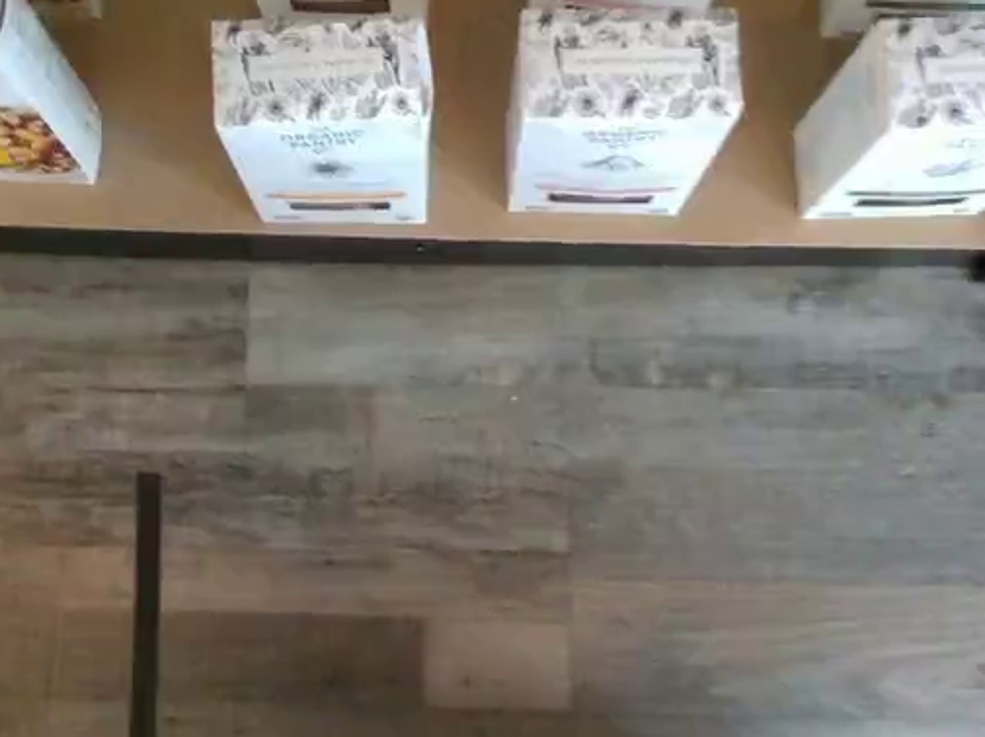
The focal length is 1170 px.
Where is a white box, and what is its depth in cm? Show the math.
Position in the image: (320, 102)
Endpoints: (217, 125), (429, 118)
Apparent size = √((429 - 217)² + (125 - 118)²) = 212 px
Actual size ≈ 12.1 cm
Distance = focal length × actual size / apparent size = 1170 × 12.1 / 212 = 66.8 cm
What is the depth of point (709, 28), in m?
0.660
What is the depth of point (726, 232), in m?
0.834
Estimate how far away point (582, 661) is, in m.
0.853
